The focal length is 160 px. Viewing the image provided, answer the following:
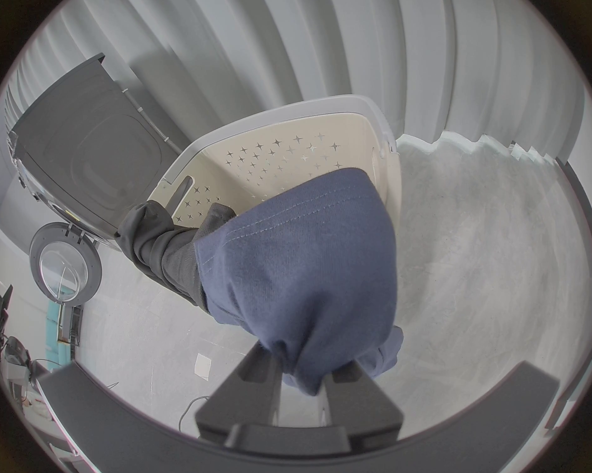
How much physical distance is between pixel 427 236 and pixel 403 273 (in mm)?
136

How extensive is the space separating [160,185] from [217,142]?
14.8cm

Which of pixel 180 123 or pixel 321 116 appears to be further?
pixel 180 123

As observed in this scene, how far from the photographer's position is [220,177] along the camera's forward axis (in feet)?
1.203

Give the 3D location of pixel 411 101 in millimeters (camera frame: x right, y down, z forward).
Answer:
(433, -509, 417)

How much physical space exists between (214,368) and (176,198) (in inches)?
19.95

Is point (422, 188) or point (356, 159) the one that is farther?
point (422, 188)

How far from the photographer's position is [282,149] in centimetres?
27.6

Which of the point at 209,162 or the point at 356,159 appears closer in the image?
the point at 356,159

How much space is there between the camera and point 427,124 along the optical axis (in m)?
0.444

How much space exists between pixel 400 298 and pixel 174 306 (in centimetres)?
80.7

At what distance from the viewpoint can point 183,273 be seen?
5.65 inches

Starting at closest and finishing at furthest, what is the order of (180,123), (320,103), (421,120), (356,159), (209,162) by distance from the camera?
1. (320,103)
2. (356,159)
3. (209,162)
4. (421,120)
5. (180,123)

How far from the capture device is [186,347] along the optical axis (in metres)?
0.455

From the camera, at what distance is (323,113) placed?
0.195 m

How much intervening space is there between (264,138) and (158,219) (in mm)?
222

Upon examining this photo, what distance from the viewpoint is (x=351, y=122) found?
18.6 cm

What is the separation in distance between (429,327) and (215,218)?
0.478 meters

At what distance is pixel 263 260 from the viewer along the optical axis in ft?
0.246

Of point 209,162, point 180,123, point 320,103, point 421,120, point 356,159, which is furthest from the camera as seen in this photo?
point 180,123

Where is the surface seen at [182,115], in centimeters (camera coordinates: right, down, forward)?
(-49.4, -52.4, 51.5)

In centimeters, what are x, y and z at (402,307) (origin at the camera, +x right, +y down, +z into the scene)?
(25.5, 17.0, 32.8)

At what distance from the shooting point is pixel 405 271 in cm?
36.6
